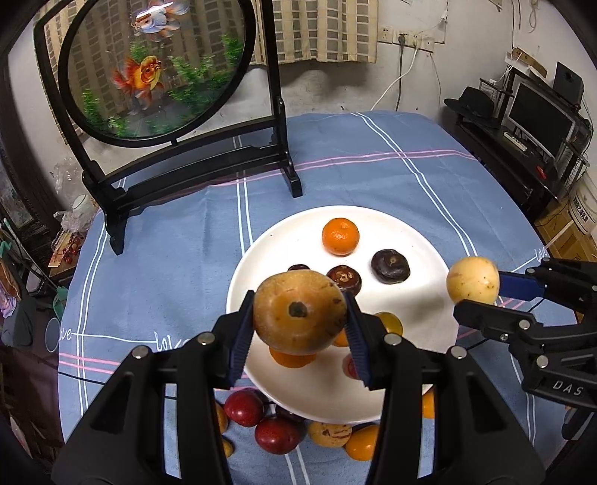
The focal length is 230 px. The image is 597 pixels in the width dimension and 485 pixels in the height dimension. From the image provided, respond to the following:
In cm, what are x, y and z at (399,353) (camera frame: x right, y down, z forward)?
(3.6, 4.1, 6.8)

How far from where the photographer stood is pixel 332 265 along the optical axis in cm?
27.6

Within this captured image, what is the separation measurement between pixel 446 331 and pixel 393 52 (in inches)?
43.54

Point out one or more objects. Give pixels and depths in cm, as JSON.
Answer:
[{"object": "blue checked cloth", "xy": [168, 239], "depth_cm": 31.8}, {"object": "brownish-yellow fruit", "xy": [299, 312], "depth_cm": 9.7}, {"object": "white plate", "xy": [422, 299], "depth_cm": 23.6}, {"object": "mandarin", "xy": [340, 237], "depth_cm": 26.1}, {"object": "pale yellow fruit", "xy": [472, 280], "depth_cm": 10.3}]

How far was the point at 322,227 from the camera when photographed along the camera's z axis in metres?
0.296

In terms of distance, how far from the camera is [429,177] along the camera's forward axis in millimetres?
355

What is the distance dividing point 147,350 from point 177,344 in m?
0.195

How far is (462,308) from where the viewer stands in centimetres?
10.5

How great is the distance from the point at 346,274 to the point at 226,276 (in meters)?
0.147

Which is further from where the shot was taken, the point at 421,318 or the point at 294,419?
the point at 421,318

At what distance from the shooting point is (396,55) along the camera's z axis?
0.731 meters

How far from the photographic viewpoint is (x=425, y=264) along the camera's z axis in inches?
9.92

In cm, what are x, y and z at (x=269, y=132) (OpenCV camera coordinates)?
(-6.4, -23.8, 48.4)

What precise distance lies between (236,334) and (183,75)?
322 millimetres

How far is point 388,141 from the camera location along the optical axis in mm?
420

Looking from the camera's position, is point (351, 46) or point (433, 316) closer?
point (433, 316)

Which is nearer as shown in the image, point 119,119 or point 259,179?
point 119,119

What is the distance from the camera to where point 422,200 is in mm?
327
